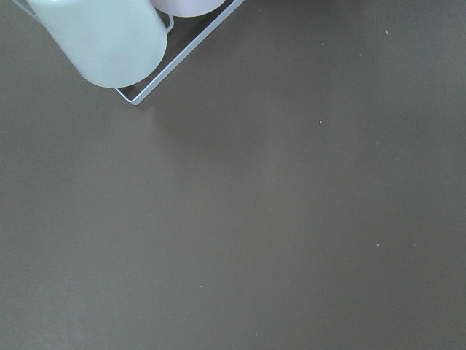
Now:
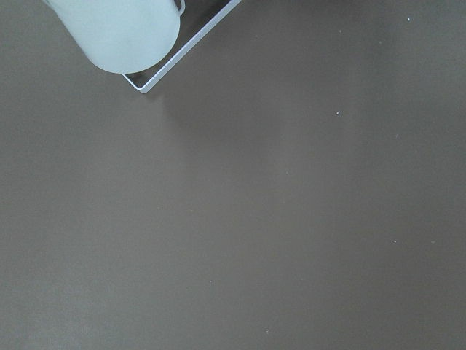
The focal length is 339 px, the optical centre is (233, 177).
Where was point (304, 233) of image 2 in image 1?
[291, 238]
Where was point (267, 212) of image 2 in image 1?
[255, 218]
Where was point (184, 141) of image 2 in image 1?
[174, 150]
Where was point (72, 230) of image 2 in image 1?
[66, 238]
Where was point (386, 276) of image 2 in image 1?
[370, 279]
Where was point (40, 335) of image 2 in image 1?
[35, 340]
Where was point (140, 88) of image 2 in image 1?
[131, 100]
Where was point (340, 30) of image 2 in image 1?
[322, 44]
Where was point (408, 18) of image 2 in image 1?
[387, 31]
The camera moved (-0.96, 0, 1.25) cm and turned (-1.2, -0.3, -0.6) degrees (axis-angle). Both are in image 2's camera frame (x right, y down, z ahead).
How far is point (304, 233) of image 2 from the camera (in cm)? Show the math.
Same point in image 1: (291, 238)
Lens distortion: small
With the camera's turn undone = (291, 238) rotated by (1.2, 0.3, 0.6) degrees = (292, 231)
Shift in x = 292 - 304 = -12 px
Pixels from centre = 292 - 233 = 59 px
Depth = (focal length * move right - pixels from centre * move ahead) / shift = (339 * (-0.96) - 59 * 1.25) / (-12) = (-325.44 - 73.75) / (-12) = -399.19 / (-12) = 33.3 cm
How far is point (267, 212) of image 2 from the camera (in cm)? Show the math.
Same point in image 1: (255, 218)
Lens distortion: small
With the camera's turn undone = (255, 218) rotated by (1.2, 0.3, 0.6) degrees = (256, 211)
Shift in x = 256 - 267 = -11 px
Pixels from centre = 256 - 233 = 23 px
Depth = (focal length * move right - pixels from centre * move ahead) / shift = (339 * (-0.96) - 23 * 1.25) / (-11) = (-325.44 - 28.75) / (-11) = -354.19 / (-11) = 32.2 cm
